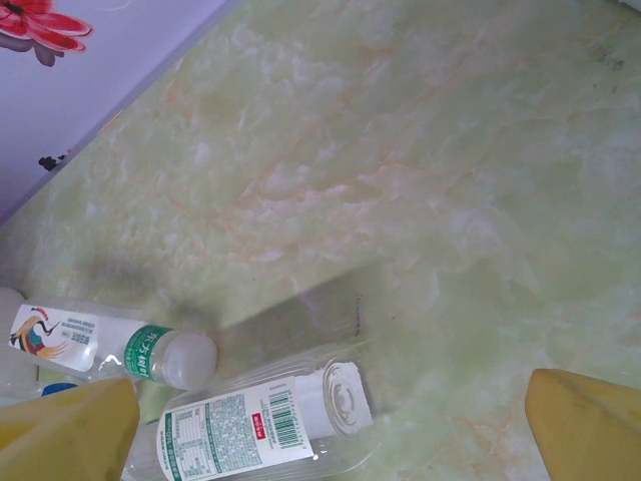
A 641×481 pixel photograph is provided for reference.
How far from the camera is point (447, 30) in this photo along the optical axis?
0.24 m

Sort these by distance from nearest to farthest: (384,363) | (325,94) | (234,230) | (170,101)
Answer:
(384,363) < (325,94) < (234,230) < (170,101)

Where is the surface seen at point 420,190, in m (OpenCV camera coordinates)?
(0.059, -0.031, 0.238)

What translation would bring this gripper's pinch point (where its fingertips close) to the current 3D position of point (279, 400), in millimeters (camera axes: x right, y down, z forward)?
(-23, 41, 98)

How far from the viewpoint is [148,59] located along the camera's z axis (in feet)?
1.39

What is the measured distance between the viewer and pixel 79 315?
31.7cm

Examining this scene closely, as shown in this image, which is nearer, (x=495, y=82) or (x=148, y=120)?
(x=495, y=82)

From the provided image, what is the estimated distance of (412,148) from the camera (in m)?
0.24

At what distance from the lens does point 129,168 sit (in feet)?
1.34

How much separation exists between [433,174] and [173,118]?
27.0cm

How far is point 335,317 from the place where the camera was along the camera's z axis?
0.26 meters

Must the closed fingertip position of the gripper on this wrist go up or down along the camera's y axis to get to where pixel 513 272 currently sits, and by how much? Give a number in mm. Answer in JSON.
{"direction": "up", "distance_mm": 20}

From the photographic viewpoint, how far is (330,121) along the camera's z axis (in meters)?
0.28

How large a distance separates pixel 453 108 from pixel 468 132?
0.02 metres

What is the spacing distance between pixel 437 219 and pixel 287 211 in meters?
0.11

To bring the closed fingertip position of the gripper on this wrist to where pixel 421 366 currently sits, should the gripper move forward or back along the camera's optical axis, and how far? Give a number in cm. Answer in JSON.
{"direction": "forward", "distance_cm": 13.0}

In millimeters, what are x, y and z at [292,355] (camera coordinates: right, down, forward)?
(-21, 79, 270)

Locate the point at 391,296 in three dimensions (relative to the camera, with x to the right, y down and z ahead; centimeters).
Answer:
(4.1, 3.3, 23.8)

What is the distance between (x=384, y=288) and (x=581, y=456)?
0.17 m

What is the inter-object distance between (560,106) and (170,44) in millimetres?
381

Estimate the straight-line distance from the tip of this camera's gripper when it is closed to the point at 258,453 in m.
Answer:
0.13

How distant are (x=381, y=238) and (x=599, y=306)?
0.389ft

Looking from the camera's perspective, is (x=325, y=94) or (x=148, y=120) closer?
(x=325, y=94)

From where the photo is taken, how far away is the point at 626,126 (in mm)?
188

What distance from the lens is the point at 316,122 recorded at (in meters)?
0.29

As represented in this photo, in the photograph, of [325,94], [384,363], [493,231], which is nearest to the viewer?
[493,231]

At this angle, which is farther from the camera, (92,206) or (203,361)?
(92,206)
